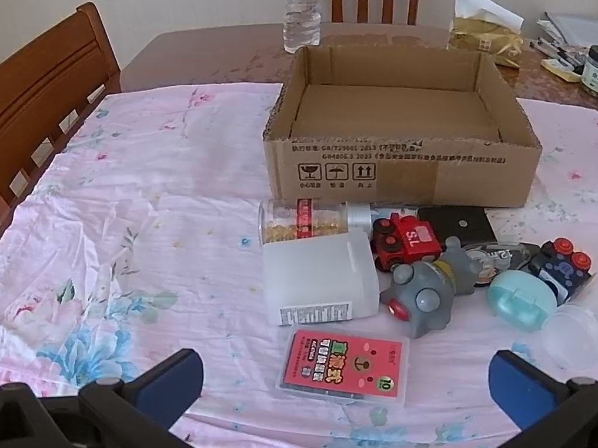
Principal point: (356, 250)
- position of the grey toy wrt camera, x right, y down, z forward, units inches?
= (2.1, 1.3, 12.1)
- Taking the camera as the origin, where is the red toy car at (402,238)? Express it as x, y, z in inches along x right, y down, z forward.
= (1.8, -0.4, 14.0)
